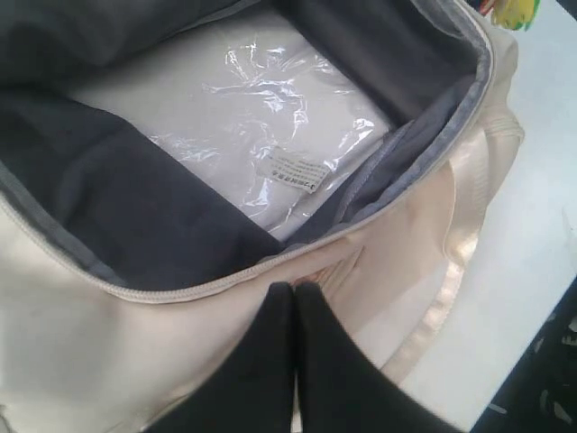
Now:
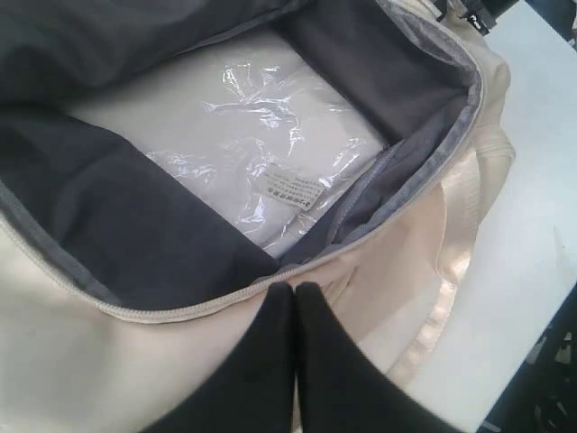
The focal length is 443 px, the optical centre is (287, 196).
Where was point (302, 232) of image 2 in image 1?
[307, 214]
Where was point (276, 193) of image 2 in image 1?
[280, 176]
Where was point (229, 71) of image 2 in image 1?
[231, 53]
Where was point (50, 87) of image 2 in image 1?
[50, 69]
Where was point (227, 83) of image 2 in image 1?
[230, 65]
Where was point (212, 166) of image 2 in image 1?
[215, 149]
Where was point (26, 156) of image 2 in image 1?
[27, 138]
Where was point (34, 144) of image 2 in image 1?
[35, 127]
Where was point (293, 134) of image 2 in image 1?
[297, 117]
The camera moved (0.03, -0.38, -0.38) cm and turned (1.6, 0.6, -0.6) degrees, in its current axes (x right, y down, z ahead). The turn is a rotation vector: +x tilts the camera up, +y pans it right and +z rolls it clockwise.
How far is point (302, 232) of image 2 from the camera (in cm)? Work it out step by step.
In image 1: (307, 214)
Lens distortion: small
Without the rotation = (307, 214) rotated by (-1.6, -0.6, 0.6) degrees = (302, 227)
Shift in y = 227 − 232 = -5 px, too small to triangulate
Estimated depth ≈ 31.7 cm
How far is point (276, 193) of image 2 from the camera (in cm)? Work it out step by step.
In image 1: (280, 176)
Lens distortion: small
Without the rotation = (280, 176) rotated by (-1.6, -0.6, 0.6) degrees = (276, 188)
Shift in y = 188 − 193 = -5 px, too small to triangulate
Estimated depth ≈ 33.1 cm
